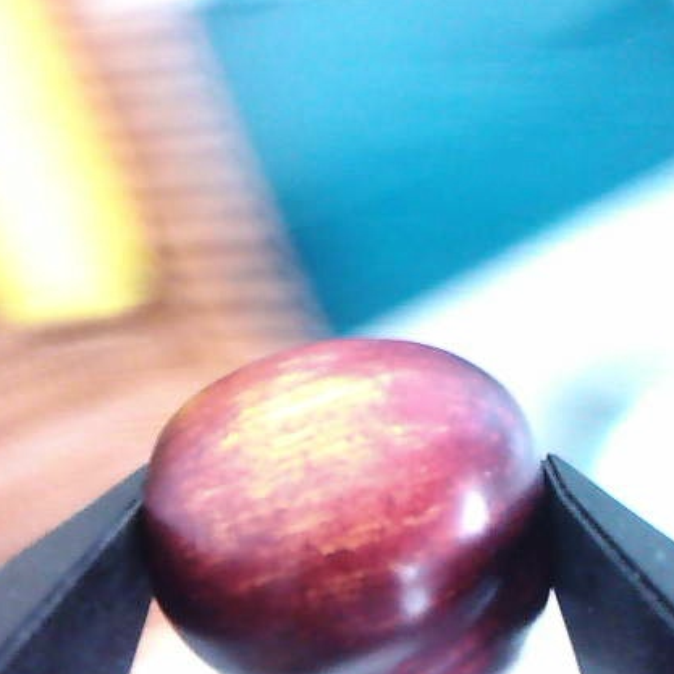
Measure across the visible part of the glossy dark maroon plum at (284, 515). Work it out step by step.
Actual size ≈ 5.6 cm
Edges: (146, 515), (539, 515)
Apparent size = 539 - 146 = 393 px
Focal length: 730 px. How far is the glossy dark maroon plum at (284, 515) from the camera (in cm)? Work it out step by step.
Distance = focal length · actual size / apparent size = 730 · 5.6 / 393 = 10.4 cm
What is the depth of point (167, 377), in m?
0.277
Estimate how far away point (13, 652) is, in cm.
7.6
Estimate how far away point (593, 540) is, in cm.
9.5
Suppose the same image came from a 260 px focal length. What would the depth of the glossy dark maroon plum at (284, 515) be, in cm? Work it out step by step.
Distance = focal length · actual size / apparent size = 260 · 5.6 / 393 = 3.7 cm
